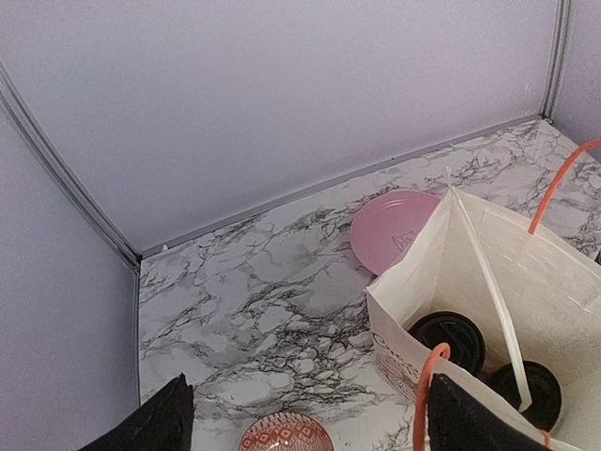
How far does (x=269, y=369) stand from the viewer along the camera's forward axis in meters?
0.44

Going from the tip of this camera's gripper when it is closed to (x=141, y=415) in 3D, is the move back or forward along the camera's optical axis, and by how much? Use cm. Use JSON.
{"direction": "back", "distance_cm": 2.6}

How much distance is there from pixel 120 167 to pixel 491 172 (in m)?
0.76

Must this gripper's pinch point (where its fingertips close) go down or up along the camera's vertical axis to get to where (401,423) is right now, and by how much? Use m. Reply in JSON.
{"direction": "down", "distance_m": 0.195}

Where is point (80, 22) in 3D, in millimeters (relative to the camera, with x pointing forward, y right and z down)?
(330, -351, -326)

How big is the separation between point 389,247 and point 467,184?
232 millimetres

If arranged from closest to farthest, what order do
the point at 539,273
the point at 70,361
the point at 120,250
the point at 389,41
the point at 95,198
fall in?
the point at 539,273 < the point at 70,361 < the point at 389,41 < the point at 95,198 < the point at 120,250

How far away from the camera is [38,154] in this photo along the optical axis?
0.42 meters

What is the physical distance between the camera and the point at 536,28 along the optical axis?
528mm

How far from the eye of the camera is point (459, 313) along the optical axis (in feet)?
1.00

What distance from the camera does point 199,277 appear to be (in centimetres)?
58.0

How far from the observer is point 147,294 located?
22.79 inches

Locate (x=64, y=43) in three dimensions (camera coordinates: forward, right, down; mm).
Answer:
(341, -386, -300)

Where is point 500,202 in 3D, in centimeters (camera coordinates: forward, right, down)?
(54.0, 38.1, -5.8)

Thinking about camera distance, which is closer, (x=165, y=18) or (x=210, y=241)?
(x=165, y=18)

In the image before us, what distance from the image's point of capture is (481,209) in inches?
8.48

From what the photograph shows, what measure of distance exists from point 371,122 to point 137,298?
61.2cm

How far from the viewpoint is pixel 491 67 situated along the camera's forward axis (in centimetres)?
58.6

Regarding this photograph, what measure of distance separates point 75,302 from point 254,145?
43.8 cm

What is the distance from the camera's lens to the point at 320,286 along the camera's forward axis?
1.685 feet

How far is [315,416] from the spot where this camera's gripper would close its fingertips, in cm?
34.7

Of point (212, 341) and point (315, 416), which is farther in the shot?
point (212, 341)

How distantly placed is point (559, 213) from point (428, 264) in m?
0.46

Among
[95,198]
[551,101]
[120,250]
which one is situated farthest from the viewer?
[551,101]

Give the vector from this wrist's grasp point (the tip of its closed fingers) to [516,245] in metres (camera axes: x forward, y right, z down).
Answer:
(0.118, 0.163, -0.042)

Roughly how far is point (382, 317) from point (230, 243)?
46.8 centimetres

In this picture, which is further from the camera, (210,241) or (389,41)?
(210,241)
